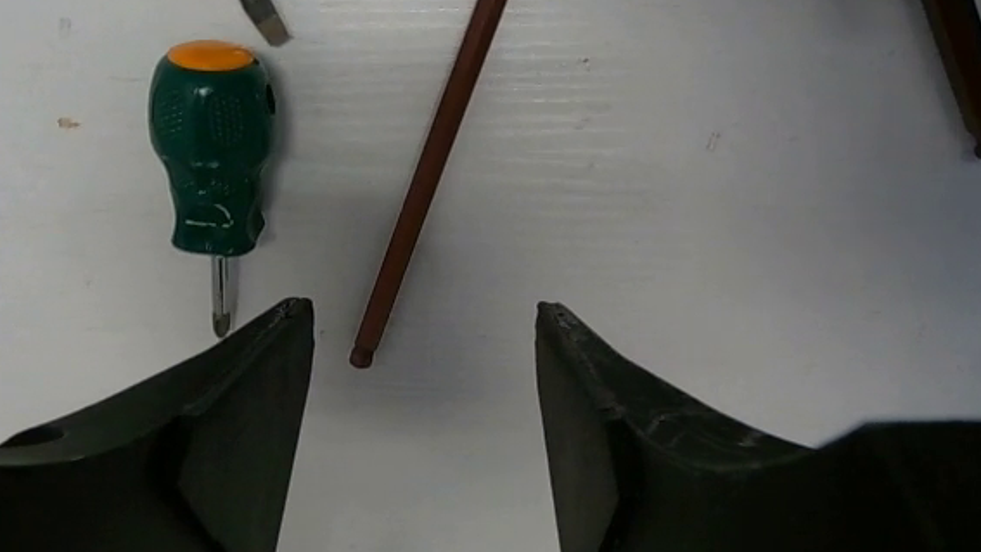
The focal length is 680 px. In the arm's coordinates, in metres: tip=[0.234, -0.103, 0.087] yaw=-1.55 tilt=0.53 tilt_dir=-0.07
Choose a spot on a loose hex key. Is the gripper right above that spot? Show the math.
Loose hex key: pixel (452, 113)
Spot straight below the gripper: (418, 214)
Offset right in the image ≈ 0.011 m
Offset up in the image ≈ 0.033 m
Image right, in the arm's axes = (cos(yaw), sin(yaw)) = (cos(-1.55), sin(-1.55)) = (0.021, -1.000)
Image up, in the arm's axes = (-sin(yaw), cos(yaw)) = (1.000, 0.021)
Move = offset right × image right + offset up × image up = 0.011 × (0.021, -1.000) + 0.033 × (1.000, 0.021) = (0.033, -0.010) m
New position = tip + move = (0.234, -0.103) + (0.033, -0.010) = (0.267, -0.113) m
Distance to move = √(0.033² + (-0.010)²) = 0.034 m
Lined up (within 0.02 m)? 0.034 ≥ 0.02, so no
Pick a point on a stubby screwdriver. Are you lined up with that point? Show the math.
Stubby screwdriver: pixel (211, 156)
Spot straight below the gripper: (418, 214)
Offset right in the image ≈ -0.055 m
Offset up in the image ≈ 0.026 m
Image right, in the arm's axes = (cos(yaw), sin(yaw)) = (cos(-1.55), sin(-1.55)) = (0.021, -1.000)
Image up, in the arm's axes = (-sin(yaw), cos(yaw)) = (1.000, 0.021)
Move = offset right × image right + offset up × image up = -0.055 × (0.021, -1.000) + 0.026 × (1.000, 0.021) = (0.025, 0.056) m
New position = tip + move = (0.234, -0.103) + (0.025, 0.056) = (0.259, -0.047) m
Distance to move = √(0.025² + 0.056²) = 0.061 m
Lined up (within 0.02 m)? 0.061 ≥ 0.02, so no
